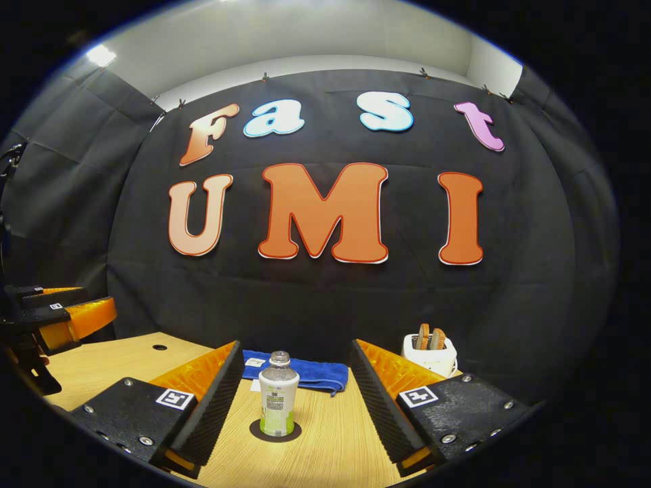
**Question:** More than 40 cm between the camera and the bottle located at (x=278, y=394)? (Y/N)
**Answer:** N

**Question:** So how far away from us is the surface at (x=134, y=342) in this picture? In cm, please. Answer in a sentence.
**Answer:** Looking through the camera, the surface at (x=134, y=342) is about 42.5 cm away.

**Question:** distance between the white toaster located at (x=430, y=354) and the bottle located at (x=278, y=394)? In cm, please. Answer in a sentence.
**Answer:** The bottle located at (x=278, y=394) lies at a distance from the white toaster located at (x=430, y=354) of about 31.0 cm.

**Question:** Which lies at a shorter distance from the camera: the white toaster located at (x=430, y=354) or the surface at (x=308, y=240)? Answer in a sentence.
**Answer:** The nearer to the camera, of the white toaster located at (x=430, y=354) and the surface at (x=308, y=240), is the white toaster located at (x=430, y=354).

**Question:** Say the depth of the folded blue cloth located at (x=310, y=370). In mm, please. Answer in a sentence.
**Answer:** The distance from the camera to the folded blue cloth located at (x=310, y=370) is 475 mm.

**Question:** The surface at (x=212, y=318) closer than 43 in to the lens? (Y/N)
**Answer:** Y

